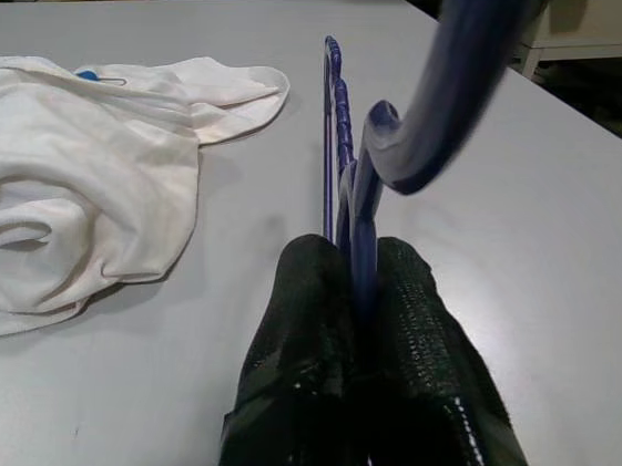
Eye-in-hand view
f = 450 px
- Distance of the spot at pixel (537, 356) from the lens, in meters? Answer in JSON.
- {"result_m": 0.208}
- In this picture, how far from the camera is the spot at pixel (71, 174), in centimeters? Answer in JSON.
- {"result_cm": 21.4}
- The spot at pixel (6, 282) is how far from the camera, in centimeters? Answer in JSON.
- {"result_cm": 20.2}
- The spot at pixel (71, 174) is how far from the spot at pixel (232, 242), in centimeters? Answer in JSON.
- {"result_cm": 8.6}
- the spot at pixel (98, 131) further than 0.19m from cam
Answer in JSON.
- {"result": true}
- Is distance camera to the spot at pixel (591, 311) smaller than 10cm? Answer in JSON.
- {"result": false}
